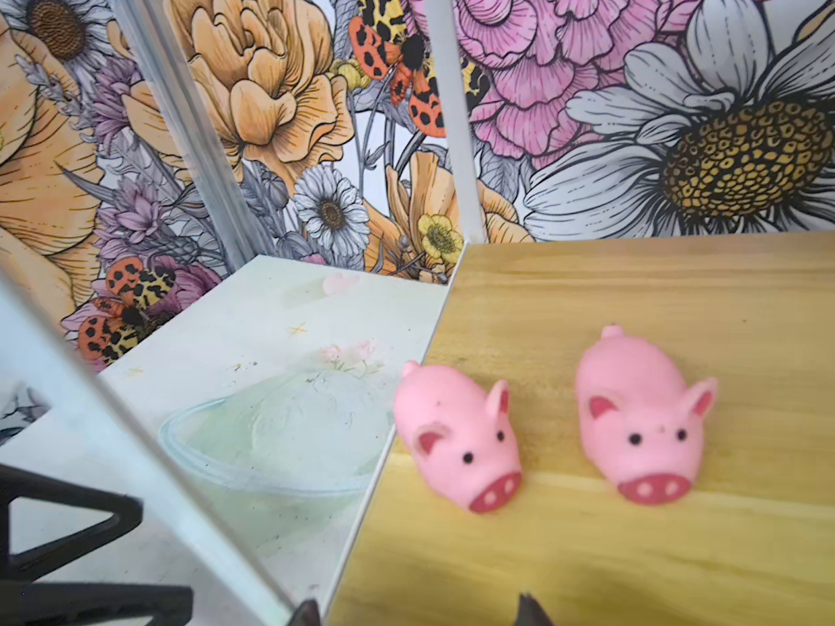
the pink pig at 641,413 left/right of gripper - right
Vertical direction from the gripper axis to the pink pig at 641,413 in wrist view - up
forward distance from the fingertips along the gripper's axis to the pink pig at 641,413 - 37 millimeters
